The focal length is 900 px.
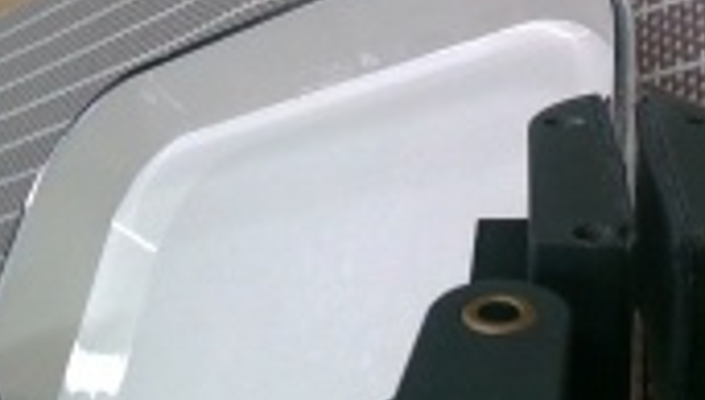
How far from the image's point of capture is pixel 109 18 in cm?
28.5

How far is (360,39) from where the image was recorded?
18.2cm

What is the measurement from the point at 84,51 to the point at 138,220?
3.51 inches

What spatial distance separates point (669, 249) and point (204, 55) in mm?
150

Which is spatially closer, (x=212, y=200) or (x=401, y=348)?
(x=401, y=348)

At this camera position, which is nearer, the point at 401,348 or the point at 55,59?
the point at 401,348

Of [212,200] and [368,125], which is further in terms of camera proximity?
[212,200]

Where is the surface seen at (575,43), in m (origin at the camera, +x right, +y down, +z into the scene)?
(0.037, -0.026, 0.145)

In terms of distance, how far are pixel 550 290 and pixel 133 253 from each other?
0.158 m

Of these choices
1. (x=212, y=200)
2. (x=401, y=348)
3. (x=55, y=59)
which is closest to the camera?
(x=401, y=348)

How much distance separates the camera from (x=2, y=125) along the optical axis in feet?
1.002

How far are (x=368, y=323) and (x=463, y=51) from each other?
0.175 feet

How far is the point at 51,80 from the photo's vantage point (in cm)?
29.5

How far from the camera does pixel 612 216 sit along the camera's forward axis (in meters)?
0.074

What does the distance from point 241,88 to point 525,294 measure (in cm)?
14.7

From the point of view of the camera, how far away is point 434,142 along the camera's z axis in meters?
0.164

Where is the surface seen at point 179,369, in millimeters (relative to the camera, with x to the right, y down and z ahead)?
(-33, 33, 192)

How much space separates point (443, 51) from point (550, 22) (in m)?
0.025

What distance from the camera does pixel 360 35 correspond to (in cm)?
18.1

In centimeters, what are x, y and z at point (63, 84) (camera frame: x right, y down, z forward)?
(-8.3, -3.5, 28.7)

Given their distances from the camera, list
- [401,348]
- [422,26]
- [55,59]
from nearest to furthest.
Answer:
[401,348]
[422,26]
[55,59]

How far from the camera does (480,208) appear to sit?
0.145m

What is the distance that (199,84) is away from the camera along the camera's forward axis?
0.212 metres
